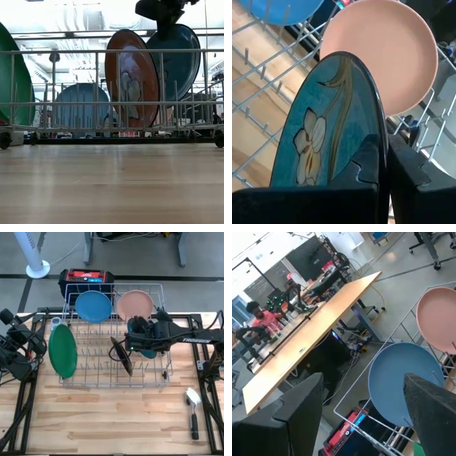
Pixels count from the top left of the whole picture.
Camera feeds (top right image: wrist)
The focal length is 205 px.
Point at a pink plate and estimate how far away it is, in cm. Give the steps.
Position in the image: (390, 54)
Edge pixels: (340, 11), (430, 88)
Size in the image = √((430 - 340)² + (88 - 11)²) = 118 px
Real size ≈ 19.3 cm
Depth = focal length · real size / size in the image = 205 · 19.3 / 118 = 33.5 cm
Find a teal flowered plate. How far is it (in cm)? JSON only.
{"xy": [331, 129], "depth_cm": 16.4}
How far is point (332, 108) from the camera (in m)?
0.165
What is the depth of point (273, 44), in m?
0.395
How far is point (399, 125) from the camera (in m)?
0.474
